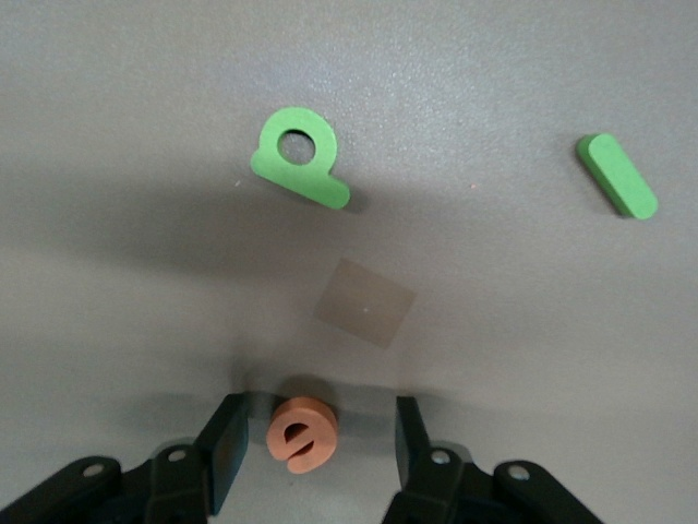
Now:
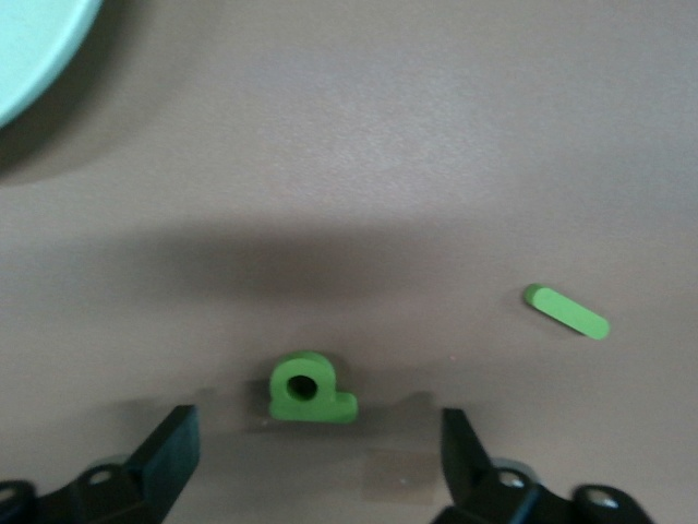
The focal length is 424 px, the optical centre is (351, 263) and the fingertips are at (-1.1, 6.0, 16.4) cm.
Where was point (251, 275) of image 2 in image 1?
out of view
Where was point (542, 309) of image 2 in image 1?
[597, 159]
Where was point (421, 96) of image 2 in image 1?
out of view
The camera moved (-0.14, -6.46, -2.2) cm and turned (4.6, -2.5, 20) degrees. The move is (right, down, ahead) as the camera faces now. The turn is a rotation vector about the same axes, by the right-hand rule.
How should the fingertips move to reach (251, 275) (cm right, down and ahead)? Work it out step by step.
Match in image 1: out of view, so can't triangulate
Depth by eye ~ 15.6 cm
Right of the camera = (x - centre x) * depth / focal length = (251 - 351) * 15.6 / 424 = -3.7 cm
Down from the camera = (y - centre y) * depth / focal length = (275 - 263) * 15.6 / 424 = 0.4 cm
Offset = (right, down, depth) - fingertips = (-3.7, 0.4, 15.6) - (-1.1, 6.0, 16.4) = (-2.6, -5.6, -0.8) cm
Between the fingers? no
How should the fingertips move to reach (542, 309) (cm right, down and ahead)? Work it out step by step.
Match in image 1: (597, 159)
Lens distortion: small
Corrected for the turn = (597, 159) rotated by (-4.6, 2.5, -20) degrees = (571, 111)
Shift in y = 111 - 309 = -198 px
Pixels from centre = 111 - 263 = -152 px
Depth = (focal length * move down - pixels from centre * move ahead) / shift = (424 * (-6.46) - (-152) * (-2.2)) / (-198) = (-2739.04 - 334.4) / (-198) = -3073.44 / (-198) = 15.5 cm
Right of the camera = (x - centre x) * depth / focal length = (542 - 351) * 15.5 / 424 = 7.0 cm
Down from the camera = (y - centre y) * depth / focal length = (309 - 263) * 15.5 / 424 = 1.7 cm
Offset = (right, down, depth) - fingertips = (7.0, 1.7, 15.5) - (-1.1, 6.0, 16.4) = (8.1, -4.3, -0.9) cm
Between the fingers? no
